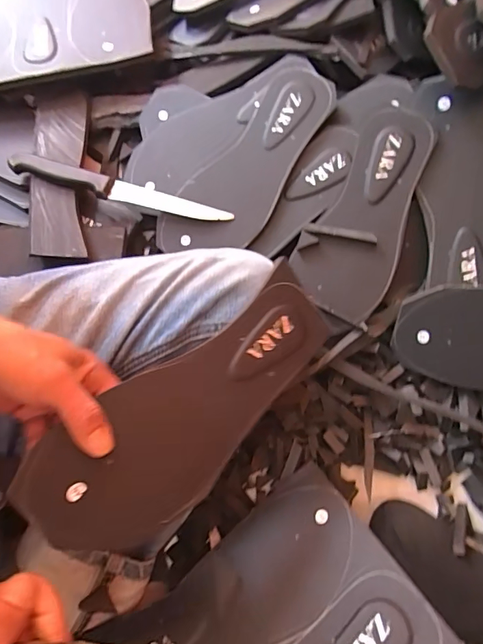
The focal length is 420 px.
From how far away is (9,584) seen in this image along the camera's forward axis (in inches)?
9.56

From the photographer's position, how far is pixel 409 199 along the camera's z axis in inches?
16.99

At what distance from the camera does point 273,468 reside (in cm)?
43.4

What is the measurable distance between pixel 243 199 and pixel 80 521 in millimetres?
346

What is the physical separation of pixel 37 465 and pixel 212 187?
33.6 centimetres

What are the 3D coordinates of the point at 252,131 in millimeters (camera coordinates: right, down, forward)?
(13, -214, 474)

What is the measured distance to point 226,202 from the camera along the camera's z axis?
1.547ft

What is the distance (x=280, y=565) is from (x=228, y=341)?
0.199 m

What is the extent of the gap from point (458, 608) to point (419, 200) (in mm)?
375

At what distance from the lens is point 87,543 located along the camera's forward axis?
0.270 m

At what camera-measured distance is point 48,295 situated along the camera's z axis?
35.9 cm

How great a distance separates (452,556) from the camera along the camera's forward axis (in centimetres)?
37.0

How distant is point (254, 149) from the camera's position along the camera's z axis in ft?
1.548

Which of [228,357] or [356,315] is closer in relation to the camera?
[228,357]

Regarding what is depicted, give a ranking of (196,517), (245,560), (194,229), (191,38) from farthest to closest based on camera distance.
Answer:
(191,38), (194,229), (196,517), (245,560)

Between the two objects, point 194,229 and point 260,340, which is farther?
point 194,229

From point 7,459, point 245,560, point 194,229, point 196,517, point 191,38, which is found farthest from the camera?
point 191,38

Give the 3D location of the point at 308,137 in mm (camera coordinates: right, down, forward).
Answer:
(73, -202, 461)

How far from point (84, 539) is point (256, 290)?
0.216m

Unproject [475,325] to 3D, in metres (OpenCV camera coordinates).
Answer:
(0.224, 0.004, 0.405)

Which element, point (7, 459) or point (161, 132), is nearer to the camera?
point (7, 459)

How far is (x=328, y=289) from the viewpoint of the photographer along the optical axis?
44.2cm

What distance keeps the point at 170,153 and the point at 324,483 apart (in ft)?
1.313
